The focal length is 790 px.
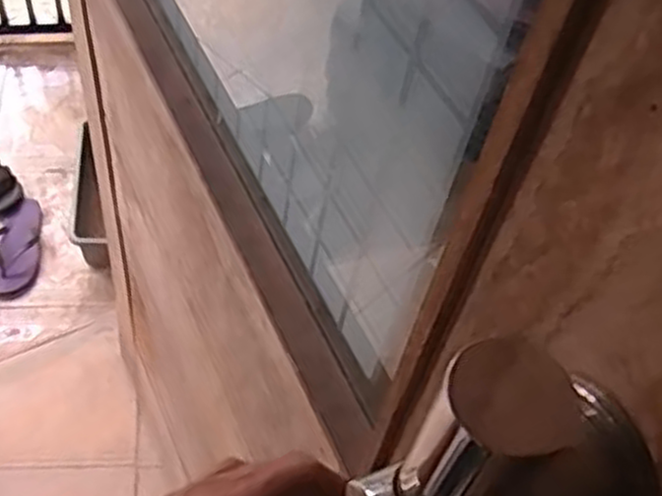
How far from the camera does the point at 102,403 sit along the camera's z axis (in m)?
1.541

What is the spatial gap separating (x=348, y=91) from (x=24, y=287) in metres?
1.003

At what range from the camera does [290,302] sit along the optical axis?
0.463 metres

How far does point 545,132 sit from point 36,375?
1.525 metres

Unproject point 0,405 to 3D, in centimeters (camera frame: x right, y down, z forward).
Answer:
(-65.5, 31.4, 151.5)

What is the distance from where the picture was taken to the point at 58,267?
5.812 ft

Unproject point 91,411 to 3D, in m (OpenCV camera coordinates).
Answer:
(-0.475, 0.325, 1.529)

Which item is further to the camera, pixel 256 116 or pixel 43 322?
pixel 256 116

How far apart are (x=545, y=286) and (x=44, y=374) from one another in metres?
1.500

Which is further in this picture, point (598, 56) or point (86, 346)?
point (86, 346)

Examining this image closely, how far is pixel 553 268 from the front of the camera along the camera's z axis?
212 mm

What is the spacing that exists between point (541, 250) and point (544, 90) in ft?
0.146

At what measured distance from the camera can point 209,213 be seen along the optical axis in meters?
0.569

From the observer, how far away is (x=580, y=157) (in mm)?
191

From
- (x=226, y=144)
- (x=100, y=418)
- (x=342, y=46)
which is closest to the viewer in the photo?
(x=226, y=144)

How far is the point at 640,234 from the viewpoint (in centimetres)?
18.1

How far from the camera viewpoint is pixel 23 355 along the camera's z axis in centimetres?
157.0

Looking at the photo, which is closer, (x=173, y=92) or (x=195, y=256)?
(x=173, y=92)

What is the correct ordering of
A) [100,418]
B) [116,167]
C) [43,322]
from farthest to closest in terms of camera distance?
[43,322] → [100,418] → [116,167]

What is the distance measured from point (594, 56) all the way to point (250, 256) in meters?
0.320

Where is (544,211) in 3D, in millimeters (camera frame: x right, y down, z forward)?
(54, -9, 210)

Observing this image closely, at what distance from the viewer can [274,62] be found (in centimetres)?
244.6

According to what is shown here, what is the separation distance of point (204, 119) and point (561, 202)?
38.5cm
